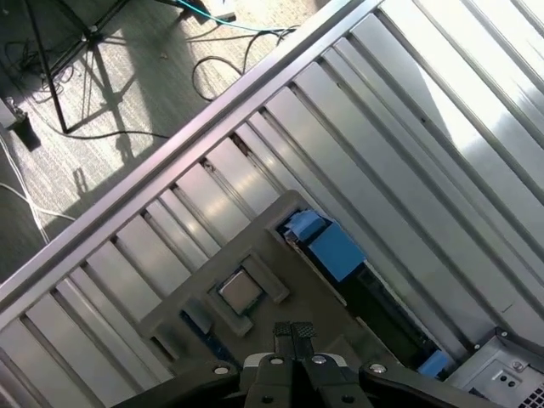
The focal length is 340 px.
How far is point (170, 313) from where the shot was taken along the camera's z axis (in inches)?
12.96

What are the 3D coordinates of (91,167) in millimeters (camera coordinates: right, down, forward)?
(-629, -141, 1181)

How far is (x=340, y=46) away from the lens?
35.1 centimetres

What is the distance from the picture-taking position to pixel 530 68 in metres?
0.35

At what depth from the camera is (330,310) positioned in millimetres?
331

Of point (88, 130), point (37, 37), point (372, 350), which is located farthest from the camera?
point (88, 130)

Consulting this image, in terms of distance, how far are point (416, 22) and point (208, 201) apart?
289 mm

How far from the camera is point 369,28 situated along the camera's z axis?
352mm

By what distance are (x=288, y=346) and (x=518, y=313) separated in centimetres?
33.0

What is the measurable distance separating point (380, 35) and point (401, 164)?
0.454 feet

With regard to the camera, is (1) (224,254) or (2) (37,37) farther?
(2) (37,37)

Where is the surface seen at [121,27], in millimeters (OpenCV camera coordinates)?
(-525, -639, 1185)

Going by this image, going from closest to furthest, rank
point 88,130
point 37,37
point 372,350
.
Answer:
point 372,350 → point 37,37 → point 88,130

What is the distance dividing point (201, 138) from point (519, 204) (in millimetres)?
339

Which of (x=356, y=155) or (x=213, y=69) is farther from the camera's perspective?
(x=213, y=69)

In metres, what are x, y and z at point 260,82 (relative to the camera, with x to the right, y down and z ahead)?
(-0.010, -0.130, 0.349)

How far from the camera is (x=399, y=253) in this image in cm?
34.5

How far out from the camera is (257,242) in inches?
13.08

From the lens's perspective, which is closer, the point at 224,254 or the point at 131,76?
the point at 224,254

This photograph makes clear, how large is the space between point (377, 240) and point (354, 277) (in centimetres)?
17.1

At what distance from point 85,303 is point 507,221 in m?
0.44

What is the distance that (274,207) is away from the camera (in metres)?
0.34

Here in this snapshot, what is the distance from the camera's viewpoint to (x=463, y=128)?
351 mm
